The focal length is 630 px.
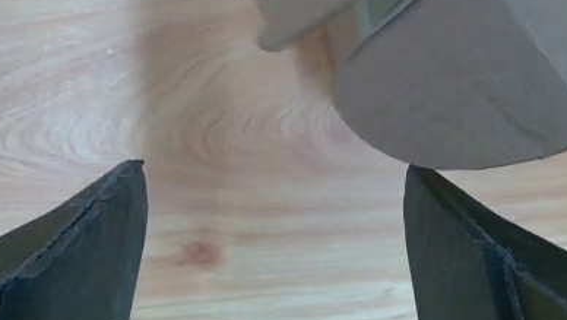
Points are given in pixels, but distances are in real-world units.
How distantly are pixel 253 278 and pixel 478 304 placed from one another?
0.592 ft

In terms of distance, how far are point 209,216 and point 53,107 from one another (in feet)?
0.247

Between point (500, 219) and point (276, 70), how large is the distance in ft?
0.497

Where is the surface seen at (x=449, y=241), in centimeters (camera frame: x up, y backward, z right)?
(-1.4, -11.3, 2.9)

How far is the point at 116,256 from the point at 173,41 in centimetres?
13.7

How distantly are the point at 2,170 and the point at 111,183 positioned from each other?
140 millimetres

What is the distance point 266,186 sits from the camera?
0.857ft

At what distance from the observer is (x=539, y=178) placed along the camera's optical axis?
10.95 inches

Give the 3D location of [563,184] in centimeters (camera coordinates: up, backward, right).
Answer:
(-1.1, -28.0, 12.3)

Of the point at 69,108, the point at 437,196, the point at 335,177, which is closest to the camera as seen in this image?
the point at 437,196

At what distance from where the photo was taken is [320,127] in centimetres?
25.8

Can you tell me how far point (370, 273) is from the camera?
0.278m

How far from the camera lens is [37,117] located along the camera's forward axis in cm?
24.1

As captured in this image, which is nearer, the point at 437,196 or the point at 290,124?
the point at 437,196

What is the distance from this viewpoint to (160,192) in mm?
256

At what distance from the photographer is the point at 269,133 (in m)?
0.256

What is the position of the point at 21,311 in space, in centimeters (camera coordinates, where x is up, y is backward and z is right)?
(-1.8, -7.8, -3.2)

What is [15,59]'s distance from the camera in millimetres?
235

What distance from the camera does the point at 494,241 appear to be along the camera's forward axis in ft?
0.324

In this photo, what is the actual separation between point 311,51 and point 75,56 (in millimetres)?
92

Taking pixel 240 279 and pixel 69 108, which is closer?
pixel 69 108

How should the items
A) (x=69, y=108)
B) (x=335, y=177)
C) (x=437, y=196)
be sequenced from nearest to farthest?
(x=437, y=196) → (x=69, y=108) → (x=335, y=177)

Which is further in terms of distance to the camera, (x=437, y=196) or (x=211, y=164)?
(x=211, y=164)
